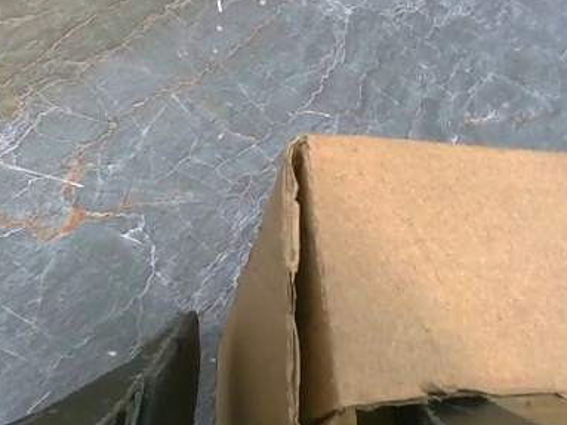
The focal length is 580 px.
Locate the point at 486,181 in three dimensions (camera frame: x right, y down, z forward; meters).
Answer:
(0.038, -0.006, 0.109)

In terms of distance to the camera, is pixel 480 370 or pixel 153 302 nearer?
pixel 480 370

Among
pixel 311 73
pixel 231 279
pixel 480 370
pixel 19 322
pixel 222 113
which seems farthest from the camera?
pixel 311 73

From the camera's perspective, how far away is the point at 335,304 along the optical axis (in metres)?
0.089

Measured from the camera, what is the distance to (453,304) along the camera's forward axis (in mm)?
95

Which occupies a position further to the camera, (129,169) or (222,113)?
(222,113)

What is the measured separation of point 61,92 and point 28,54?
0.021 meters

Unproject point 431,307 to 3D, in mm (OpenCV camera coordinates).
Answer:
(24, 15, 93)

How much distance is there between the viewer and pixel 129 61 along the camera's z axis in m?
0.220

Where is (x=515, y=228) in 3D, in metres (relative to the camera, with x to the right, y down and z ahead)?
(0.042, 0.003, 0.105)

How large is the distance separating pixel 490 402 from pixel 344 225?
0.037 m

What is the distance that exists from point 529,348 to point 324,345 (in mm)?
36

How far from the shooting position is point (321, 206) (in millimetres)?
98

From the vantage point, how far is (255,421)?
104 mm

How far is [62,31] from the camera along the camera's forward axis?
0.220 meters

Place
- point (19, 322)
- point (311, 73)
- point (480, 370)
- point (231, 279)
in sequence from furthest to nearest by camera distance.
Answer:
point (311, 73) → point (231, 279) → point (19, 322) → point (480, 370)

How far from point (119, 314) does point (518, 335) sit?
0.117 metres

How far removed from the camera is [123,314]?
17.1 cm

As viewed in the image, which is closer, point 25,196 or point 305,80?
point 25,196

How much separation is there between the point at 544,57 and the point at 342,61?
104mm

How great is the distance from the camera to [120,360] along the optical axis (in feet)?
0.540

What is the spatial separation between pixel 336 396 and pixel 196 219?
0.120 metres

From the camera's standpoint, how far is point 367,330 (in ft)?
0.289
